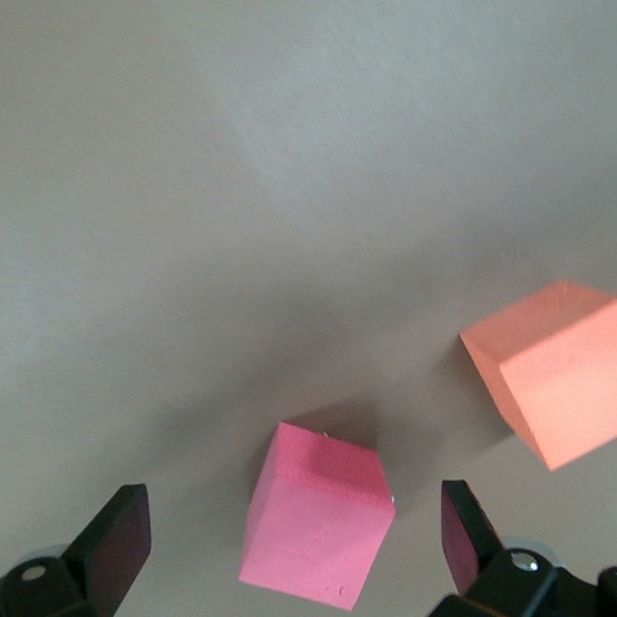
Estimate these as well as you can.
Prompt: Estimate how far the orange cube seen at (566, 373) sits to the left or right of the gripper tips.
Response: It comes to 11.8 cm right.

Prompt: How far forward until the jaws are level with the orange cube seen at (566, 373)?
Response: Close to 6.1 cm.

Prompt: Give the lateral move that would center the gripper on the loose red block seen at (315, 532).
Response: Around 0.5 cm right.

Prompt: How far does the TCP still need to travel forward to reach the level of the loose red block seen at (315, 532)?
Response: About 6.7 cm.

Prompt: Along the tool's up/down axis, how far is the loose red block seen at (315, 532) from the gripper's pointing line?
Response: Moving 5.5 cm down aligns it.

